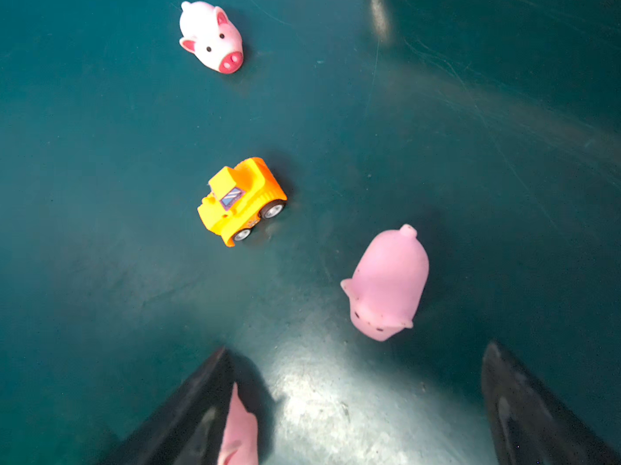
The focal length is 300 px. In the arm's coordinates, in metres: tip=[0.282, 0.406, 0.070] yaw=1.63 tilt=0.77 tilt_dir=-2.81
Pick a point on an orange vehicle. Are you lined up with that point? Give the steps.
Orange vehicle: at (241, 199)
Going straight down, the gripper lands at: (368, 338)
Gap right in the image ≈ -0.066 m
Gap up in the image ≈ 0.061 m
Image right, in the arm's axes = (cos(yaw), sin(yaw)) = (cos(1.63), sin(1.63)) = (-0.059, 0.998)
Image up, in the arm's axes = (-sin(yaw), cos(yaw)) = (-0.998, -0.059)
Move = gap right · image right + gap up · image up = -0.066 · (-0.059, 0.998) + 0.061 · (-0.998, -0.059) = (-0.057, -0.069) m
New position = tip + move = (0.282, 0.406) + (-0.057, -0.069) = (0.225, 0.337) m
Length of the move = √((-0.057)² + (-0.069)²) = 0.089 m
Lined up (within 0.02 m)? 0.089 ≥ 0.02, so no
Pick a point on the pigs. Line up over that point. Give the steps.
Pigs: at (386, 283)
Going straight down, the gripper lands at: (368, 338)
Gap right in the image ≈ 0.010 m
Gap up in the image ≈ 0.021 m
Image right, in the arm's axes = (cos(yaw), sin(yaw)) = (cos(1.63), sin(1.63)) = (-0.059, 0.998)
Image up, in the arm's axes = (-sin(yaw), cos(yaw)) = (-0.998, -0.059)
Move = gap right · image right + gap up · image up = 0.010 · (-0.059, 0.998) + 0.021 · (-0.998, -0.059) = (-0.022, 0.009) m
New position = tip + move = (0.282, 0.406) + (-0.022, 0.009) = (0.260, 0.415) m
Length of the move = √((-0.022)² + 0.009²) = 0.024 m
Lined up already (within 0.02 m)? 0.024 ≥ 0.02, so no
